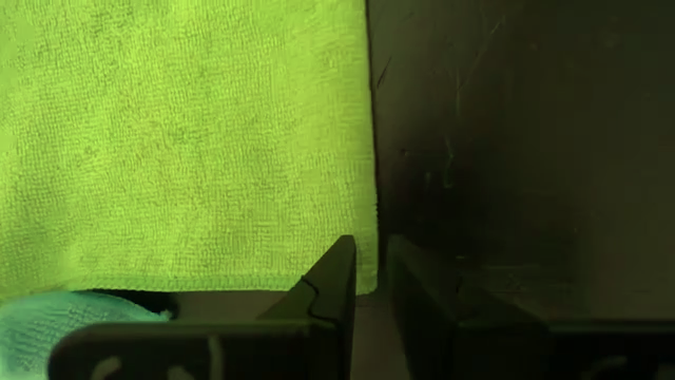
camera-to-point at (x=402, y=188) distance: 120 mm
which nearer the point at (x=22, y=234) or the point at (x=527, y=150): the point at (x=527, y=150)
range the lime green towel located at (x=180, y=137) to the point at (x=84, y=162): 44 mm
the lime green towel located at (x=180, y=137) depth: 128 mm
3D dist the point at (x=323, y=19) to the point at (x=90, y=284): 134 mm
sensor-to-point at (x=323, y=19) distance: 118 mm
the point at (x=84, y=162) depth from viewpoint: 136 mm
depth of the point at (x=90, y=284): 133 mm
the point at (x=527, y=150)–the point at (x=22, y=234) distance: 197 mm
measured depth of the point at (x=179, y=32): 127 mm
